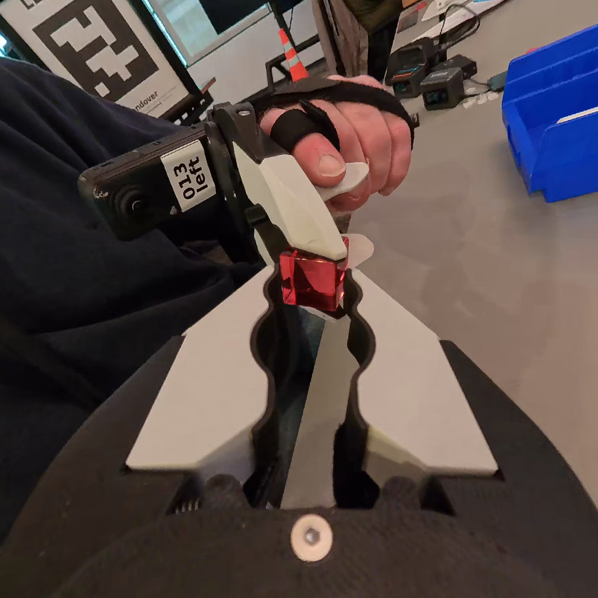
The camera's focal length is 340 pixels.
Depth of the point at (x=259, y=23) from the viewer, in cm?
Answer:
442.4 centimeters.
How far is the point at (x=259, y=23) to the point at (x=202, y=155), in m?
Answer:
5.431 meters.
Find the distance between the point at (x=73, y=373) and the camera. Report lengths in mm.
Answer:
286 millimeters.
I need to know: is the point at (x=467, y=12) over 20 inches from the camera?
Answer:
Yes.
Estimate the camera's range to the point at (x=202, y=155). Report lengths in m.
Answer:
0.231 meters.
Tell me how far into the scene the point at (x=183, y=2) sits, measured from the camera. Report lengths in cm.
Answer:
447.4 centimeters.
